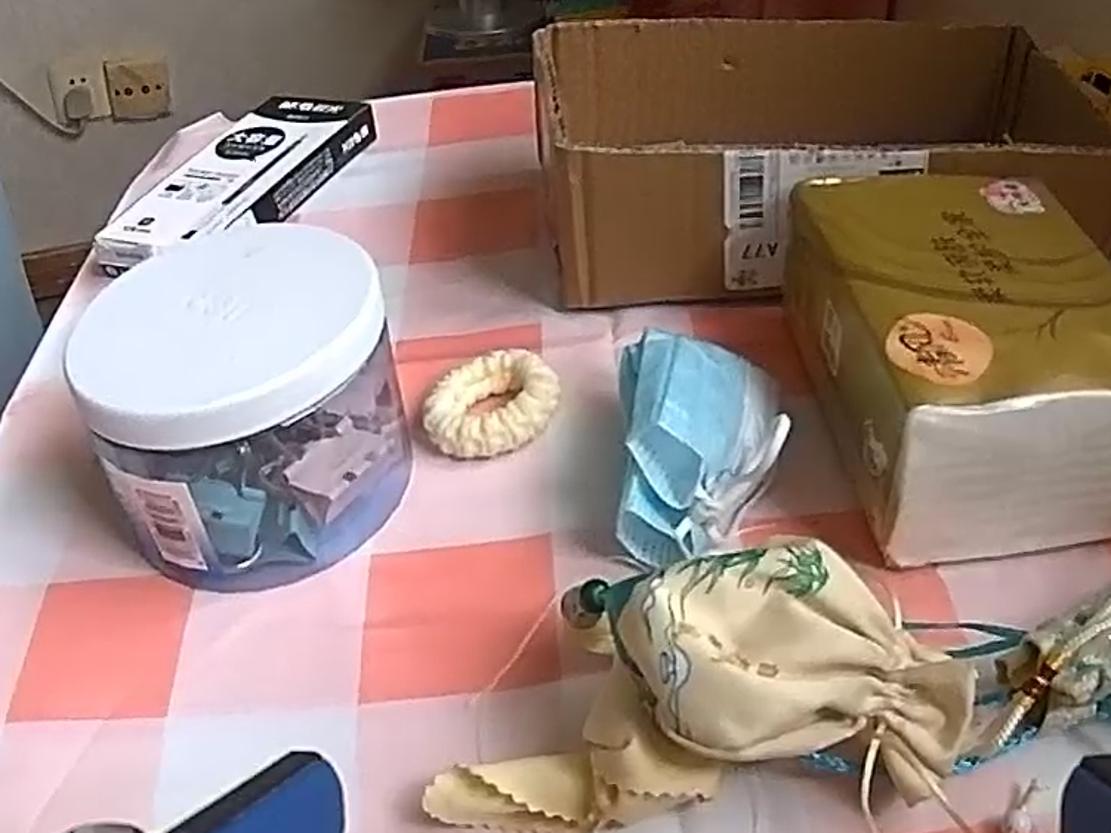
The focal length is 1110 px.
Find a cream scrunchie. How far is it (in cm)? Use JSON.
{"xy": [522, 380], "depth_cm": 36.5}
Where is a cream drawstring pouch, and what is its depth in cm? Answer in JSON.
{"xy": [761, 654], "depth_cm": 24.4}
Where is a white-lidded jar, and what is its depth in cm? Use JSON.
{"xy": [235, 367], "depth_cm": 27.7}
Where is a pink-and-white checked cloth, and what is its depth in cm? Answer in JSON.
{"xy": [62, 687], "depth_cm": 28.1}
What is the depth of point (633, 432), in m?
0.301
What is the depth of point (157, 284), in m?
0.308
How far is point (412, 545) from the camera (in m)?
0.325
